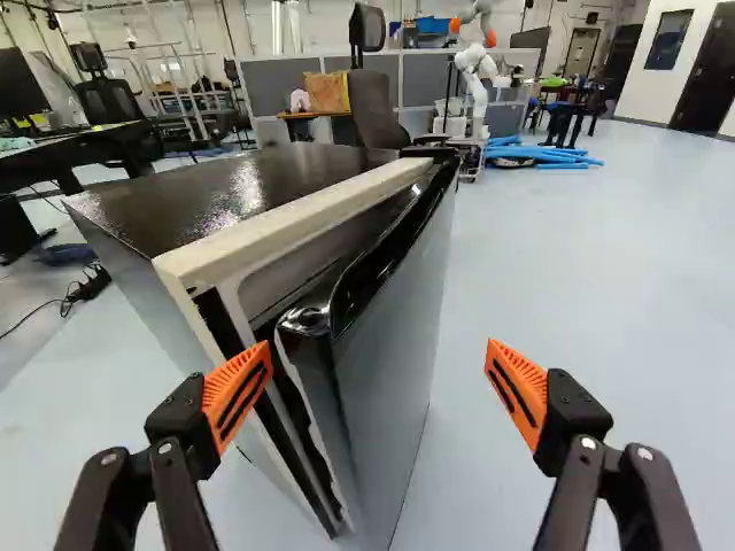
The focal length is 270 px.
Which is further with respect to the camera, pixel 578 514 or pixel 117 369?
pixel 117 369

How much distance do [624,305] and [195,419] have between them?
1767 mm

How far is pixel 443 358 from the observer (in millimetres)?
1098

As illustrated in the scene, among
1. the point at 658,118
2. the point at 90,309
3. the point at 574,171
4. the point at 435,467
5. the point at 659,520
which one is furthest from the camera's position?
the point at 658,118

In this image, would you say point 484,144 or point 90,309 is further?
point 484,144

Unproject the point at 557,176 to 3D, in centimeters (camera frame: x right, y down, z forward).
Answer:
(200.8, -125.8, 306.2)

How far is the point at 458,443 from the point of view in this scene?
835mm

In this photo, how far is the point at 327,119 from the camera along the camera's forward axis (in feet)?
10.266

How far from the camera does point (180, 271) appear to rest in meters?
0.198

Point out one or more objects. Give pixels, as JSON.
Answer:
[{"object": "fridge door", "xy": [389, 344]}]

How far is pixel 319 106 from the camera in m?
2.563

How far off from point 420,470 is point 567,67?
11268 millimetres

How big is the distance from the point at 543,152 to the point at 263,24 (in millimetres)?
6950

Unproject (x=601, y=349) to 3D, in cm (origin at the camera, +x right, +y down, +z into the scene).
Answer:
(91.4, 25.5, 111.8)

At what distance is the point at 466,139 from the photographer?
2.870 metres

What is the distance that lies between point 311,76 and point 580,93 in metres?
5.083

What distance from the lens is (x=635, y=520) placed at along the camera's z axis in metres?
0.093

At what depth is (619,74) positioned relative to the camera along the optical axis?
6.628m
